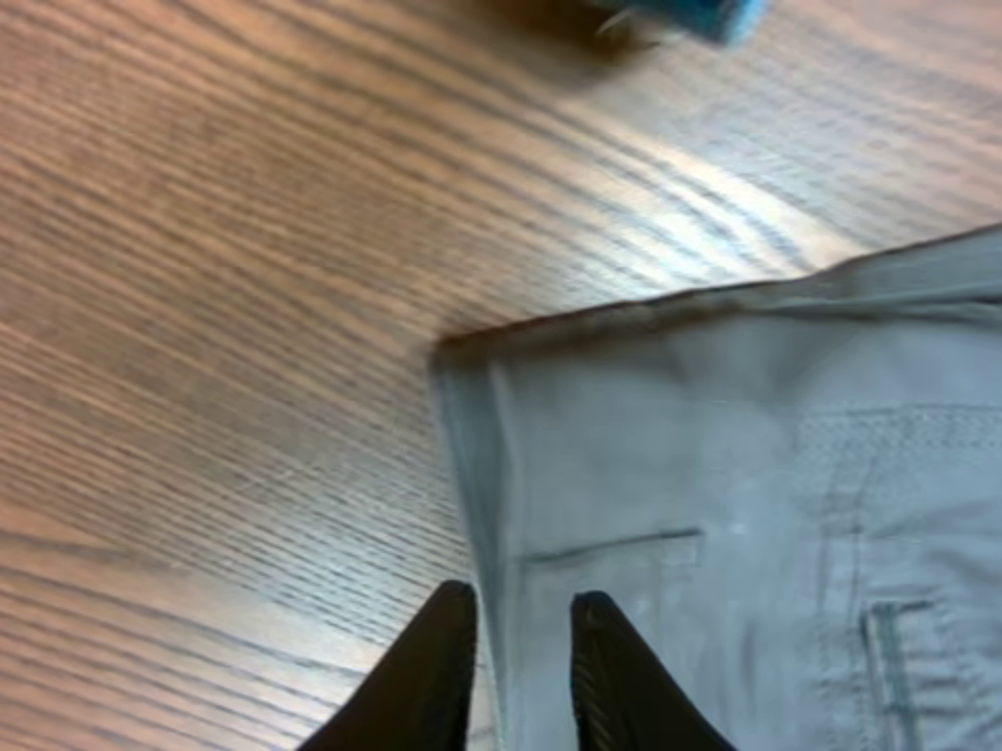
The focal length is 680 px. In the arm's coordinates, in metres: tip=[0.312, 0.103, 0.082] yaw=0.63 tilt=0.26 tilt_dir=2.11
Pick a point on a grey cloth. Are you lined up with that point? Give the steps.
Grey cloth: pixel (852, 462)
Spot straight below the gripper: (518, 431)
Gap right in the image ≈ 0.094 m
Gap up in the image ≈ -0.008 m
Image right, in the arm's axes = (cos(yaw), sin(yaw)) = (cos(0.63), sin(0.63)) = (0.808, 0.589)
Image up, in the arm's axes = (-sin(yaw), cos(yaw)) = (-0.589, 0.808)
Move = gap right × image right + gap up × image up = 0.094 × (0.808, 0.589) + (-0.008) × (-0.589, 0.808) = (0.081, 0.049) m
Target = tip + move = (0.312, 0.103) + (0.081, 0.049) = (0.393, 0.152) m
Distance to move = √(0.081² + 0.049²) = 0.095 m
Lined up (within 0.02 m)? 0.095 ≥ 0.02, so no
